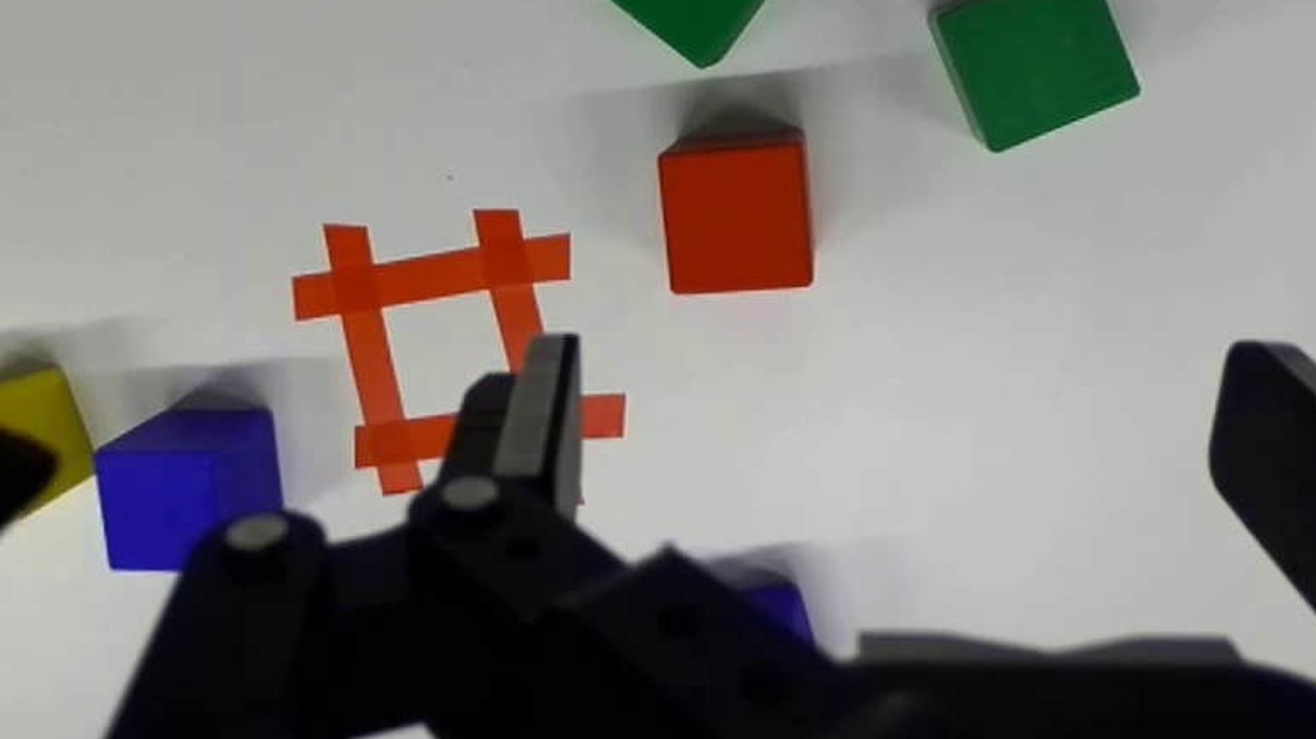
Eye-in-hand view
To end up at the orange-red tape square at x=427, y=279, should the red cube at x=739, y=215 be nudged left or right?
Left
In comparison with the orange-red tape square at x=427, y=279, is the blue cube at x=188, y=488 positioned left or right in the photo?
Left
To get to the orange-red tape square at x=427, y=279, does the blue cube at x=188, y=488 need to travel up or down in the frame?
Up
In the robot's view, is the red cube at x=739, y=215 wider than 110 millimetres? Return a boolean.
False
